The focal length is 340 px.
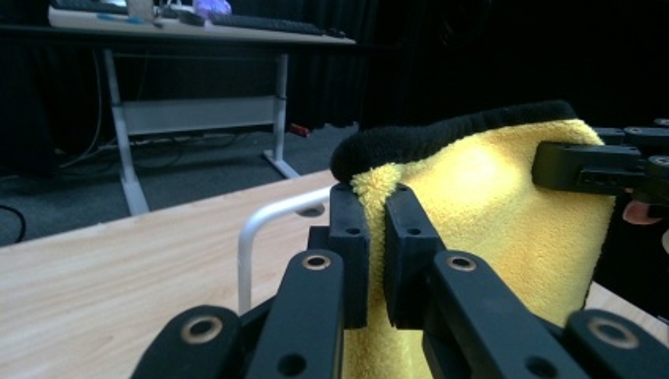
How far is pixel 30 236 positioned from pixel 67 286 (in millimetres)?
1199

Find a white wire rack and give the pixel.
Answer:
[254, 221]

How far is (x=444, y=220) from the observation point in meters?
0.120

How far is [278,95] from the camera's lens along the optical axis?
1751 millimetres

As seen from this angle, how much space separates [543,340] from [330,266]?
3.8 cm

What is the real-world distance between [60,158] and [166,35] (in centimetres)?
111.5

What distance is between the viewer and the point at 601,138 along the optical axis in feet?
0.592

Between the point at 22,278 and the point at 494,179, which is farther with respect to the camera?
the point at 22,278

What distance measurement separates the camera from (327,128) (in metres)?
2.514

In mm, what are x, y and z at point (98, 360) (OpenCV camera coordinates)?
(-196, 144, 283)

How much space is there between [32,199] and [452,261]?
1815 millimetres

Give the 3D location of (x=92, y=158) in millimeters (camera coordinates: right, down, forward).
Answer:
(-1183, -149, 1664)

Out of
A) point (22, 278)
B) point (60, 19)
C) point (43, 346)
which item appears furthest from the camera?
point (60, 19)

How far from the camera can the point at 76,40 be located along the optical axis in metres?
0.806

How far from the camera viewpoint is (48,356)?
0.280m

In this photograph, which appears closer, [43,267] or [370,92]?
[43,267]

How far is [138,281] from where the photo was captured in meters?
0.356

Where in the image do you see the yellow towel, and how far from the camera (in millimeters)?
(482,206), 137 millimeters

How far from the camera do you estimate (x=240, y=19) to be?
1.304 metres
